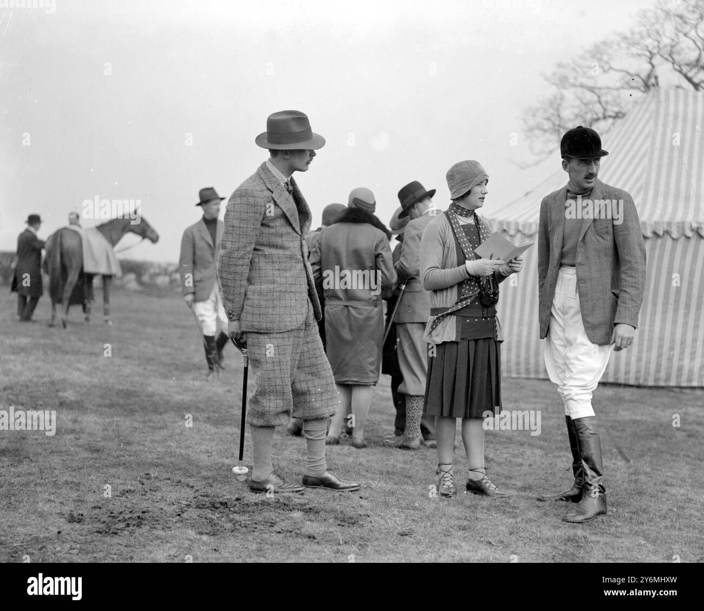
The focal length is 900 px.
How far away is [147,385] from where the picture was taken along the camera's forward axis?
8953mm

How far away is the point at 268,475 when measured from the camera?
4902 millimetres

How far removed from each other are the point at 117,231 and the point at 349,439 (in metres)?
11.1

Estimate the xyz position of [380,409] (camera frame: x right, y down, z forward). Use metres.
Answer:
(0.27, 0.96, 8.34)

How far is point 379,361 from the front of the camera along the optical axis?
662cm

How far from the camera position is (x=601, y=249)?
457cm

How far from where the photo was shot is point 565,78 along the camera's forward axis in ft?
68.0

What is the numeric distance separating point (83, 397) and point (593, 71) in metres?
15.1

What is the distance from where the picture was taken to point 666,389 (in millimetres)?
10242

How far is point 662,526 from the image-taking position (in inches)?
174

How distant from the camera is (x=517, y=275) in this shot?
35.7 ft

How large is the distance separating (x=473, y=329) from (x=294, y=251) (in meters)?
1.05

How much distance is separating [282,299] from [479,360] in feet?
3.65

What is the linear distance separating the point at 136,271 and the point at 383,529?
22.7 m

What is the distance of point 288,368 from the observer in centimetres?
481

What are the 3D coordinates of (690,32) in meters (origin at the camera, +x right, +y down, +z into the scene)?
(6.51, -5.24, 17.28)

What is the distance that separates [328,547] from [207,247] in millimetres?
5883
